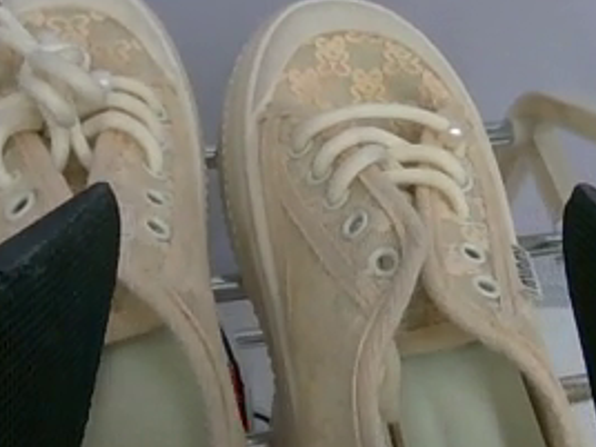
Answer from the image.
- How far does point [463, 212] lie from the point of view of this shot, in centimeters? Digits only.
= 26.0
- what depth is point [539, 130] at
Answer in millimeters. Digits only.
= 348
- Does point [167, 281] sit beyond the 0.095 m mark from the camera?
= Yes
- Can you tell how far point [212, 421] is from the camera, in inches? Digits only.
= 8.3
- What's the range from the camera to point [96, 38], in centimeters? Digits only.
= 29.7
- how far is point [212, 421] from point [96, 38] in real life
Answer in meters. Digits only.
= 0.146
